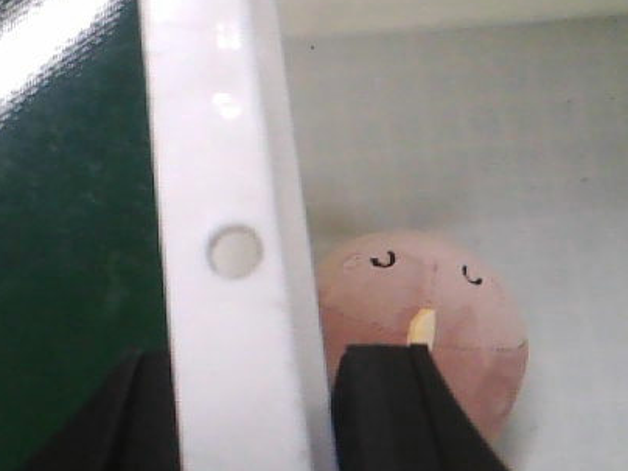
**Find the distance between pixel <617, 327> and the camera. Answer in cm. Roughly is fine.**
The depth is 34 cm.

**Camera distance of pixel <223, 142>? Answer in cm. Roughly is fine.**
Around 10 cm.

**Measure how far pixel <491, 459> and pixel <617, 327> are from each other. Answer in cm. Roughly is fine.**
Somewhere around 27 cm.

